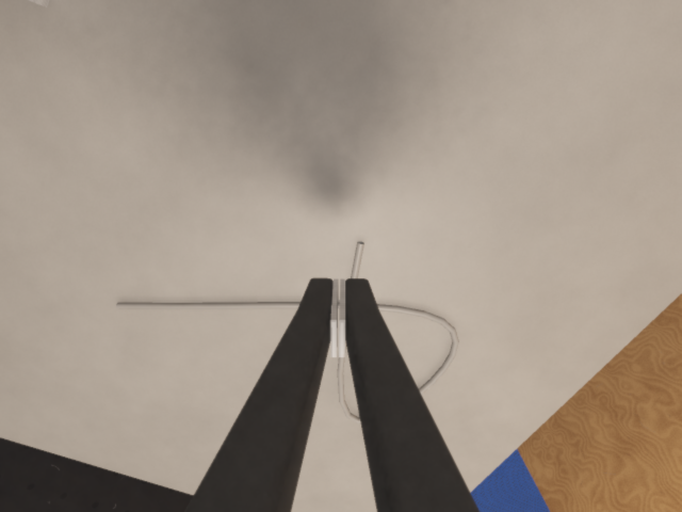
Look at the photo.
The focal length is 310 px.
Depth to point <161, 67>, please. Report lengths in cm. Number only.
15.5
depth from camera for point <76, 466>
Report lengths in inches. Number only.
19.9
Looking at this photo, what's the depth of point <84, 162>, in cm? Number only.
17.4
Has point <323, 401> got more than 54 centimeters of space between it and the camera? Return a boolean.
false
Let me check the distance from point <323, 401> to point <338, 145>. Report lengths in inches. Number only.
7.4
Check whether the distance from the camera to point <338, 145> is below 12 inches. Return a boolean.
true
